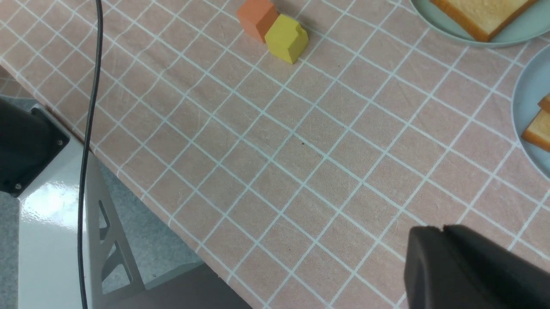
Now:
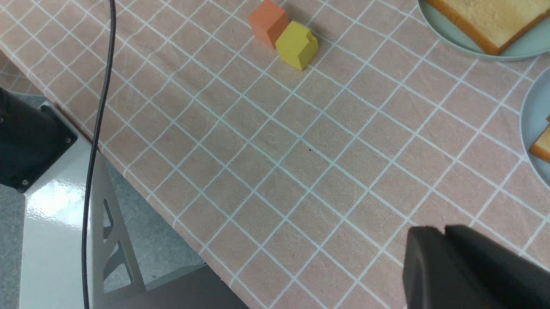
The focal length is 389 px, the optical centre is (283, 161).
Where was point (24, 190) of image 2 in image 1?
[18, 194]
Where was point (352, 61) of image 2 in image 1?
[343, 53]
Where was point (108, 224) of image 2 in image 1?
[104, 225]
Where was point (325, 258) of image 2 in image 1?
[321, 251]
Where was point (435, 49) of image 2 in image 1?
[425, 38]
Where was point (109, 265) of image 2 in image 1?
[107, 266]
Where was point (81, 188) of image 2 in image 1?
[76, 190]
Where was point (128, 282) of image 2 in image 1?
[127, 282]
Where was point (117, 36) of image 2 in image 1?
[105, 35]
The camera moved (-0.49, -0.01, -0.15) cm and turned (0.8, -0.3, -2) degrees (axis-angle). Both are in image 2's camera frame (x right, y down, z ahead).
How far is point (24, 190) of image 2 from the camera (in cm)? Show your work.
In image 1: (18, 194)
Lens distortion: small
Corrected for the turn = (18, 194) rotated by (-0.8, 0.3, 2) degrees = (20, 190)
Parallax in x = 20 - 24 = -4 px, too small to triangulate
Depth: about 50.1 cm
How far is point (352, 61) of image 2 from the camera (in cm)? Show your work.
In image 1: (343, 53)
Lens distortion: small
Corrected for the turn = (343, 53) rotated by (-0.8, 0.3, 2) degrees = (348, 61)
Parallax in x = 348 - 352 = -4 px, too small to triangulate
Depth: about 46.5 cm
